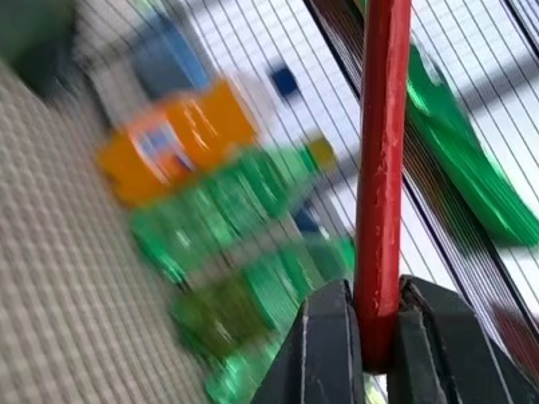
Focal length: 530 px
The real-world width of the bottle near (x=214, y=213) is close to 54 millimetres.
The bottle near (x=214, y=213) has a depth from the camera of 394 millimetres.
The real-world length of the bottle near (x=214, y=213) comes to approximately 168 millimetres.
